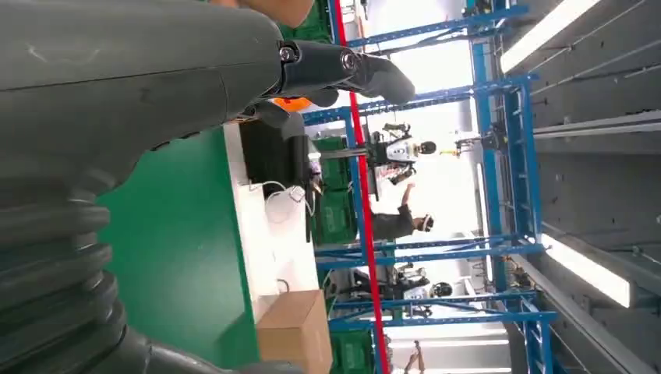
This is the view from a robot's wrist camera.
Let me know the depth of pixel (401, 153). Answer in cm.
412.0

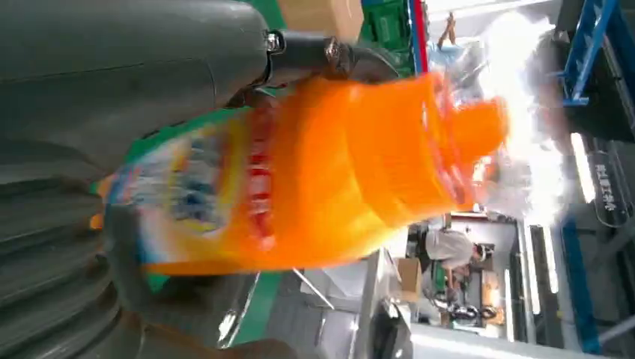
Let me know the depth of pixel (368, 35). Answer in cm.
256.3

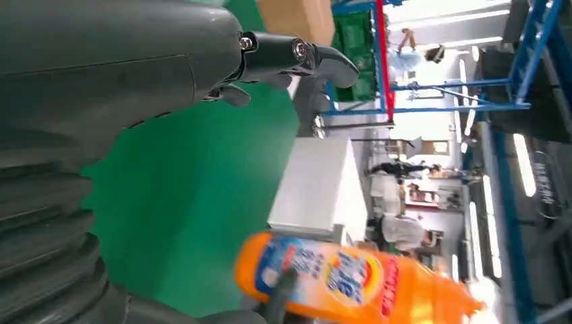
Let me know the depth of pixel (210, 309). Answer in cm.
47.0

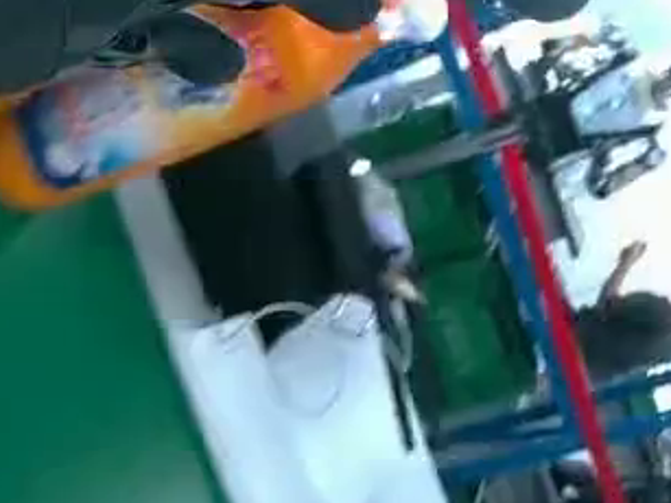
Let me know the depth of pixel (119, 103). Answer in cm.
55.5

